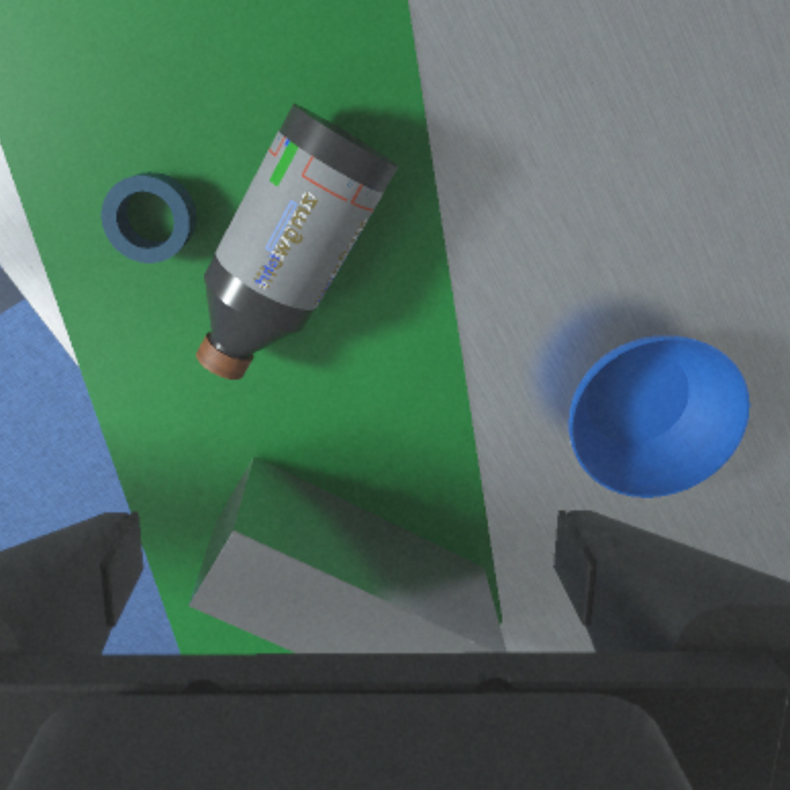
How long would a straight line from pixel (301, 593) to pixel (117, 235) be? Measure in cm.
22.6 cm
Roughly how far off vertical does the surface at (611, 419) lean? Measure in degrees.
90°
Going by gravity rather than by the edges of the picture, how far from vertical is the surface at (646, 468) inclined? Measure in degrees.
33°
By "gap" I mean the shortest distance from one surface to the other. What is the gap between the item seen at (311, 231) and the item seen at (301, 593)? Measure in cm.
7.0 cm
